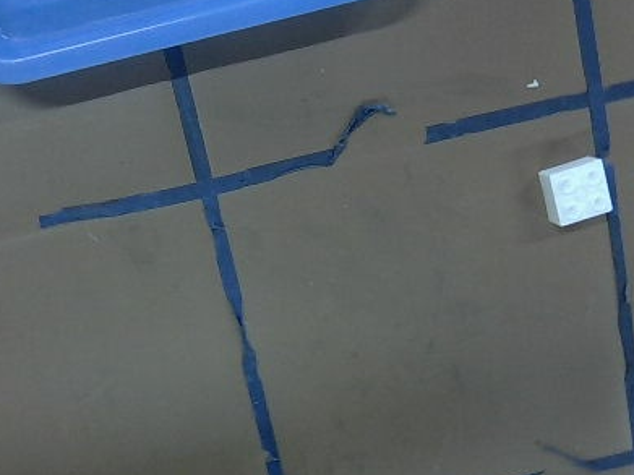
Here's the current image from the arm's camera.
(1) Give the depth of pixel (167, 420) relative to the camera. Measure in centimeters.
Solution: 46.7 centimeters.
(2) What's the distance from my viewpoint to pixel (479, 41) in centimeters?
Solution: 44.7 centimeters.
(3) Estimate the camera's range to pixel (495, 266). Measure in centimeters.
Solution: 47.1 centimeters.
